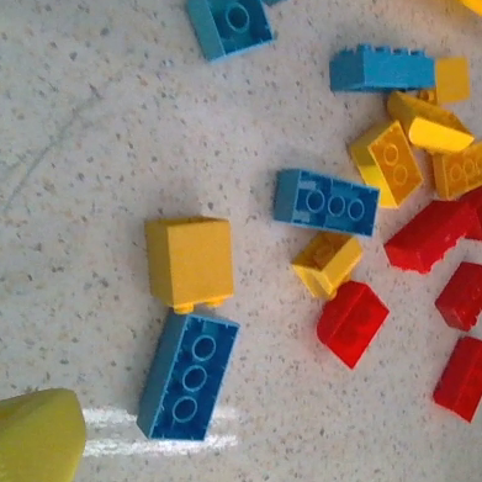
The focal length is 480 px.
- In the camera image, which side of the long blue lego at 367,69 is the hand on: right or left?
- Left
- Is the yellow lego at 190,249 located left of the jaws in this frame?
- Yes
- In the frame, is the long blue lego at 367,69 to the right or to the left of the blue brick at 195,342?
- Right
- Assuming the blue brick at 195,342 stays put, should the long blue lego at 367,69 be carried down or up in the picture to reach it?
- Down
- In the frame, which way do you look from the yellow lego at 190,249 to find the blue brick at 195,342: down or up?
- Down
